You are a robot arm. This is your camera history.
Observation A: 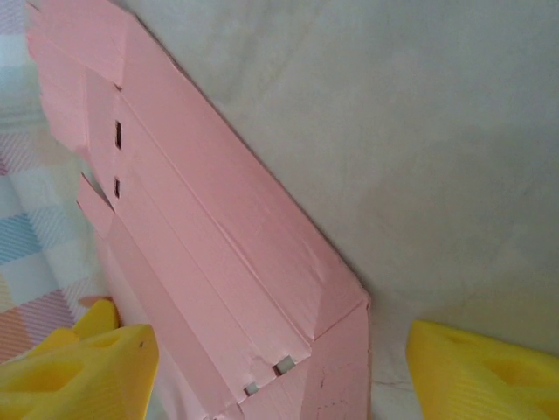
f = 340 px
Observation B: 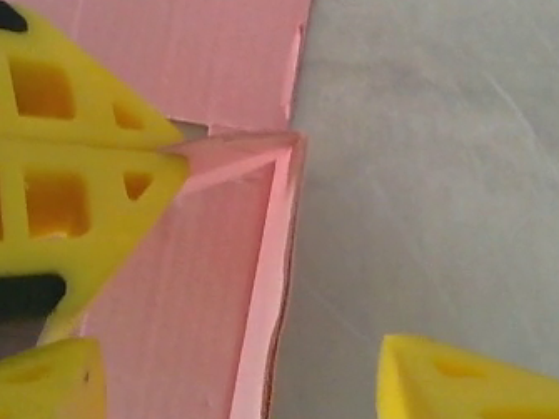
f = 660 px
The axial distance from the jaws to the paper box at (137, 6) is 0.09 meters.
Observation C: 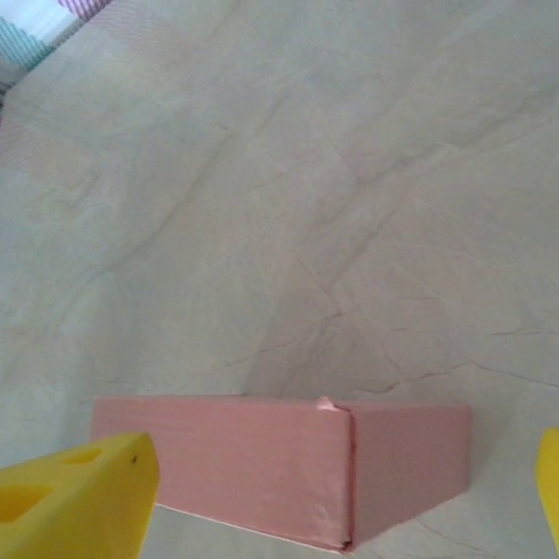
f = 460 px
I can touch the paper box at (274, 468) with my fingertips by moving 0.02 meters left, 0.05 meters down and 0.04 meters forward.
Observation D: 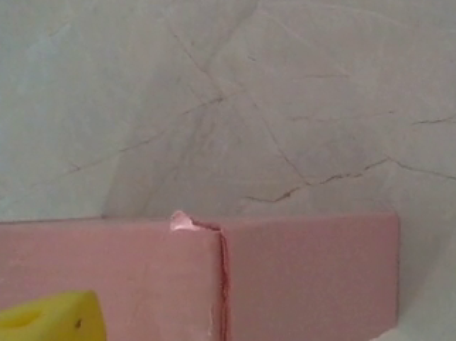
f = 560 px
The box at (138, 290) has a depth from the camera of 0.13 meters.
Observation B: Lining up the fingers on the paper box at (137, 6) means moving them 0.02 meters left and 0.03 meters up.
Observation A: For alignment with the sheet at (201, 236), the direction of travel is left.
